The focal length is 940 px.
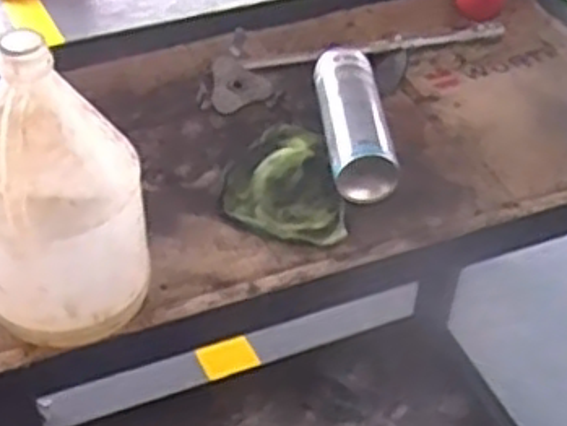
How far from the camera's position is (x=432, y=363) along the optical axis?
1656 mm

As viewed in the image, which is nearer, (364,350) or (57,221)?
(57,221)

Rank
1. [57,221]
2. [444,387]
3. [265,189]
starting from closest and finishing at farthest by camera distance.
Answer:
[57,221] → [265,189] → [444,387]

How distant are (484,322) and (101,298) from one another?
1262 millimetres

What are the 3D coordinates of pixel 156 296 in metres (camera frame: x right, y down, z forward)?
(-0.117, 0.077, 0.860)

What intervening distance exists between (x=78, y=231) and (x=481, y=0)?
0.688 metres

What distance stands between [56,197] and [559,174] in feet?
1.768

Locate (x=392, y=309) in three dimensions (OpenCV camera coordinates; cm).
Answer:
(19.7, 17.5, 169.7)

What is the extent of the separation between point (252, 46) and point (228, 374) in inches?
28.84

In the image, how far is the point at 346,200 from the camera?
0.942 m

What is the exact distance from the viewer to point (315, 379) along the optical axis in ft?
5.445

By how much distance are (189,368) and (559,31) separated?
87.8cm

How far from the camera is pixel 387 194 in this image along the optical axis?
0.946 meters

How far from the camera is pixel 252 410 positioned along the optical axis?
64.43 inches

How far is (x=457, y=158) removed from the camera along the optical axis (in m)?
1.006

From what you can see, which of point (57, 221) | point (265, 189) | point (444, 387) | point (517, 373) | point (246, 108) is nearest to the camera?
point (57, 221)

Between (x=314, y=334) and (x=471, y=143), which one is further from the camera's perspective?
(x=314, y=334)

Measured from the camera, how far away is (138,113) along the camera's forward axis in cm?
106.4

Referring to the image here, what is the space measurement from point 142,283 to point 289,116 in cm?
32.4

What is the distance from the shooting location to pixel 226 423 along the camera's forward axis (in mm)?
1626

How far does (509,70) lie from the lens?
112.1 cm

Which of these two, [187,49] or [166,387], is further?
[166,387]

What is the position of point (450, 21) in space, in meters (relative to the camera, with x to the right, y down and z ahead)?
(0.214, -0.244, 1.200)
